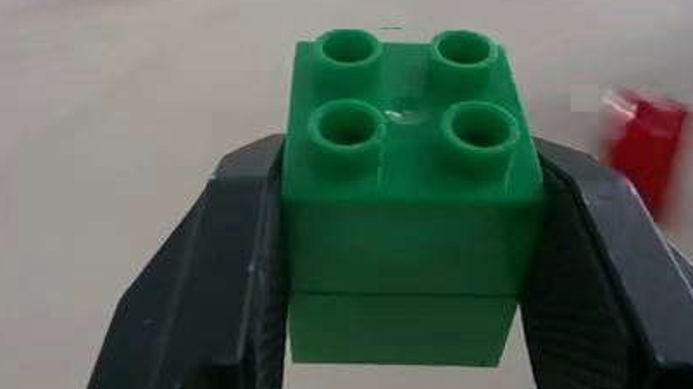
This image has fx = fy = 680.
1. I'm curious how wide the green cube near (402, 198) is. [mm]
30 mm
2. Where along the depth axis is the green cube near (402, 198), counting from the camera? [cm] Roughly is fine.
8 cm
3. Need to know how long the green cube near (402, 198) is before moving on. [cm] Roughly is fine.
5 cm
